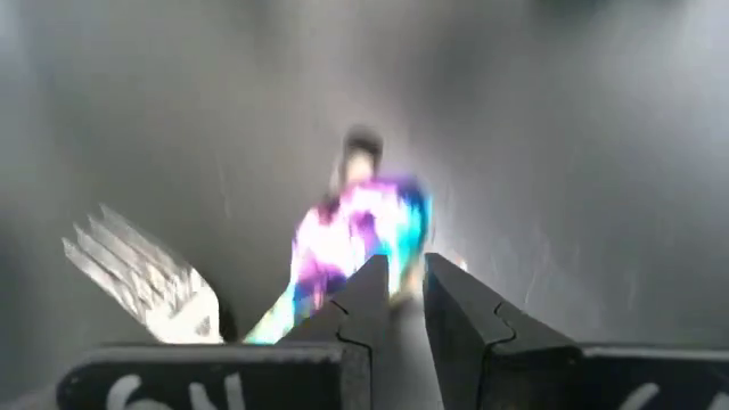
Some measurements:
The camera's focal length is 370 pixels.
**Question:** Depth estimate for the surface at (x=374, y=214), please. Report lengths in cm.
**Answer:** roughly 14.3 cm

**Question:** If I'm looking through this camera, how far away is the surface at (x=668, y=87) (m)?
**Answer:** roughly 0.177 m

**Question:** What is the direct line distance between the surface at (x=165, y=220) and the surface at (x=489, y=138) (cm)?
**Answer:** roughly 14.5 cm

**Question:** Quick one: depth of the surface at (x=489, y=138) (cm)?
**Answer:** roughly 16.8 cm

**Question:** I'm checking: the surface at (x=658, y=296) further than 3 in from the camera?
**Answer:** yep

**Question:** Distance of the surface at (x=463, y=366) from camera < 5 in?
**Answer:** yep

